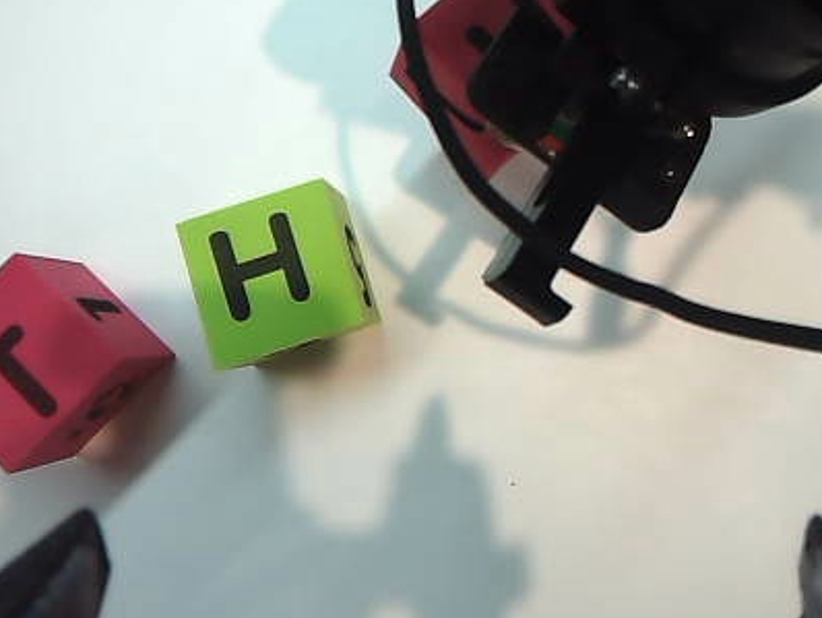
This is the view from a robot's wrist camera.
Prompt: Which is the closer of the red block at column 478, row 5 and the pinkish-red block at column 38, row 358 to the gripper's fingertips?
Response: The red block

Prompt: Relative to the red block at column 478, row 5, which way is the lime green block at column 277, row 273 in the photo: right or left?
Response: Left

Prompt: Picture-wise, is the red block at column 478, row 5 up or down from the lime green block at column 277, row 273?
Response: Up

